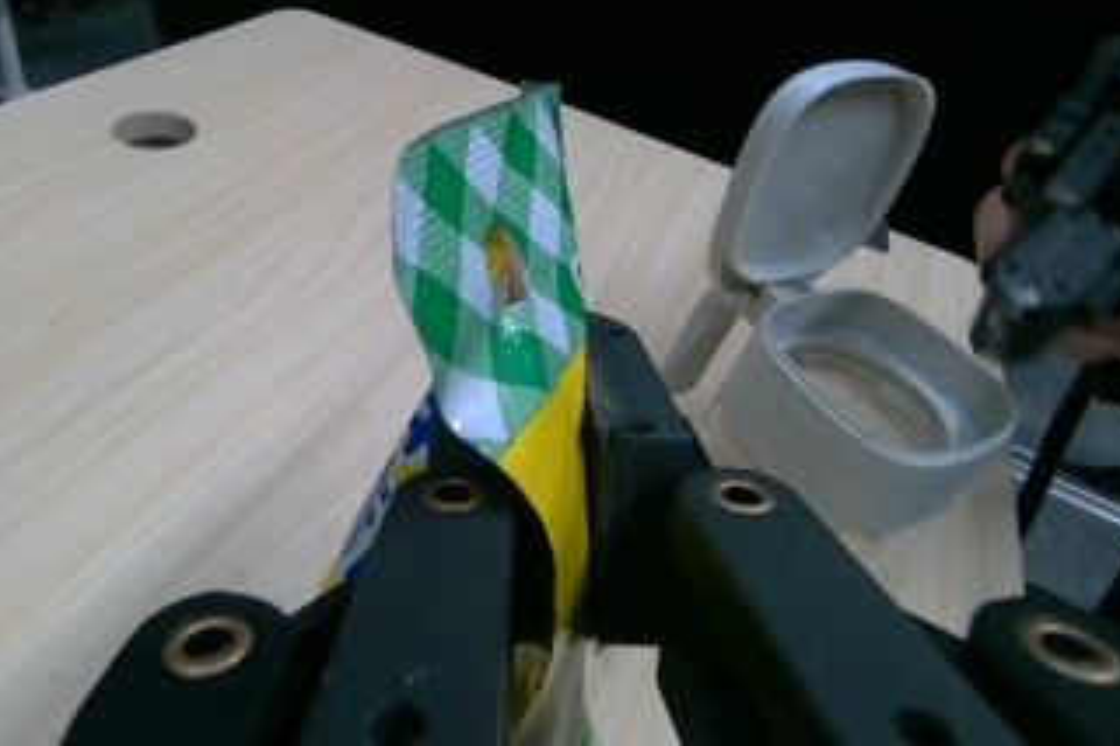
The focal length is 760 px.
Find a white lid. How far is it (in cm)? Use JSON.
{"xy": [834, 138], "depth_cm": 24.6}
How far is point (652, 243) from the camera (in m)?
0.481
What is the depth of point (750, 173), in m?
0.237
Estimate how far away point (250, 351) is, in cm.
34.7
